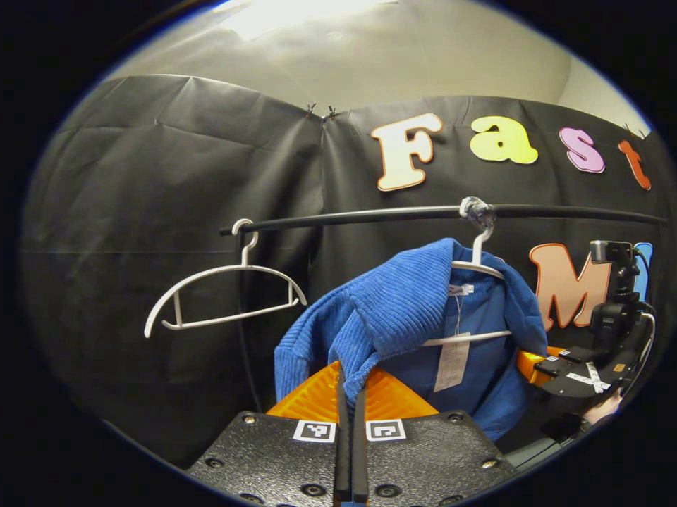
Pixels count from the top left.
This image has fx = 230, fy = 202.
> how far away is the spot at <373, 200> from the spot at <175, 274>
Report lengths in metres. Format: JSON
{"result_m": 0.592}
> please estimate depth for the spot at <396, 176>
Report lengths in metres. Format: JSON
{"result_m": 0.643}
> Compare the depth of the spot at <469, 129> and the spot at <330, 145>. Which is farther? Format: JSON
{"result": "spot at <330, 145>"}
